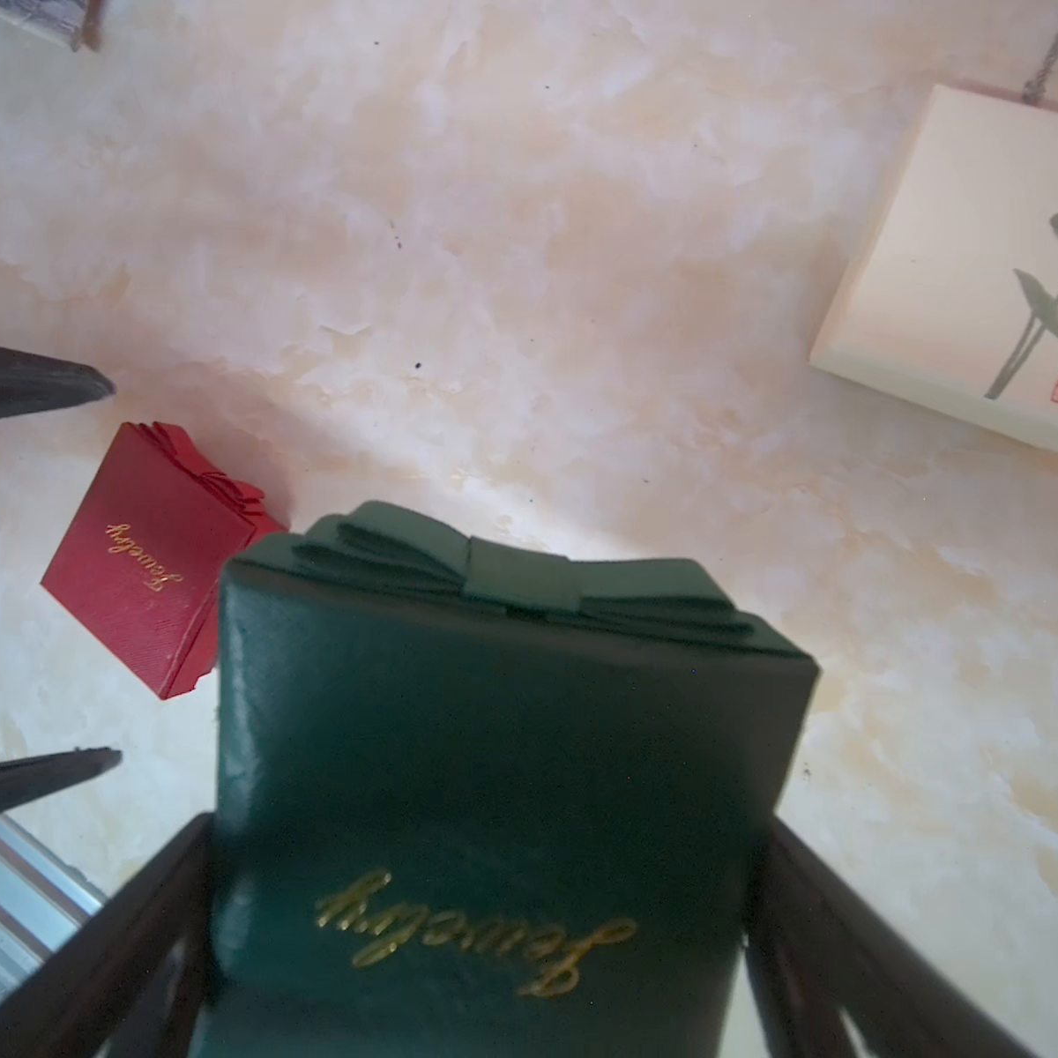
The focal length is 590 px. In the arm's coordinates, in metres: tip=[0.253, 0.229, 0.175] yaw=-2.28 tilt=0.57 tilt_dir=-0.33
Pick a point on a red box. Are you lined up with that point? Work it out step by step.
Red box: at (158, 559)
Spot straight below the gripper: (478, 849)
Gap right in the image ~ -0.174 m
Gap up in the image ~ 0.040 m
Image right, in the arm's axes = (cos(yaw), sin(yaw)) = (cos(-2.28), sin(-2.28)) = (-0.651, -0.759)
Image up, in the arm's axes = (-sin(yaw), cos(yaw)) = (0.759, -0.651)
Move = gap right * image right + gap up * image up = -0.174 * (-0.651, -0.759) + 0.040 * (0.759, -0.651) = (0.144, 0.106) m
Target = tip + move = (0.253, 0.229) + (0.144, 0.106) = (0.397, 0.335) m
Length of the move = sqrt(0.144**2 + 0.106**2) = 0.179 m
Lined up (within 0.02 m)? 0.179 >= 0.02, so no
